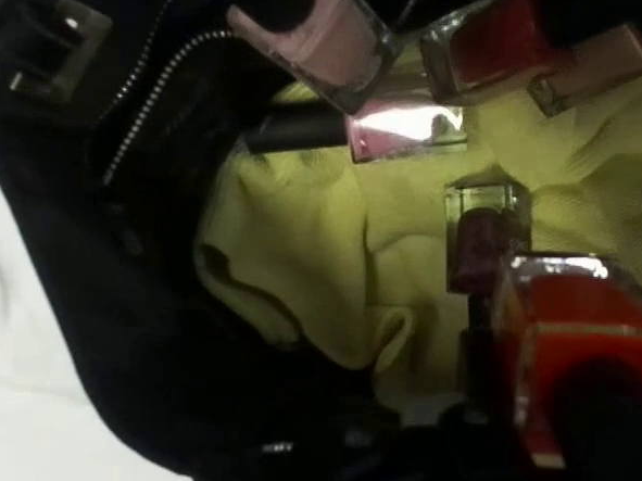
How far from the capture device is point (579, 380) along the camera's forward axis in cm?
10.7

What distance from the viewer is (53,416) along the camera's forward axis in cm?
44.2

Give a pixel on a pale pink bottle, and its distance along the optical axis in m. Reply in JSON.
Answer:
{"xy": [339, 43], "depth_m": 0.213}

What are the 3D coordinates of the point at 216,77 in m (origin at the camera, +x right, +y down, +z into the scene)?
(-0.031, -0.049, 0.250)

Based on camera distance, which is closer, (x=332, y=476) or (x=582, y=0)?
(x=332, y=476)

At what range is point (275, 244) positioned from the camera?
0.321 m

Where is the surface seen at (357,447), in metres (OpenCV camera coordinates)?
(0.005, 0.030, 0.114)

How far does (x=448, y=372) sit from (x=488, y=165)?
0.089 metres

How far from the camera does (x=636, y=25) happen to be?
0.790 feet

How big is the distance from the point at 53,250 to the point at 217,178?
93 millimetres

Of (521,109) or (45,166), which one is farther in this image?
(521,109)

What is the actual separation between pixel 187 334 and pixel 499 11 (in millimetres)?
136

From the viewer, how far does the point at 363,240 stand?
1.115 ft

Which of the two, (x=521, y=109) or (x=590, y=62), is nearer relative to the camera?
(x=590, y=62)

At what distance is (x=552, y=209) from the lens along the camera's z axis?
0.309 meters

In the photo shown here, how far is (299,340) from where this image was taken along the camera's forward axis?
0.342 metres

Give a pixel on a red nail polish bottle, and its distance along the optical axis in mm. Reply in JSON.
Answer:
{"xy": [566, 337], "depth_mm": 110}

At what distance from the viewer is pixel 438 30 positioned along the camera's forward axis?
26.4 centimetres

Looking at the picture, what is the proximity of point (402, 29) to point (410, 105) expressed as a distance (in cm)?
3.6
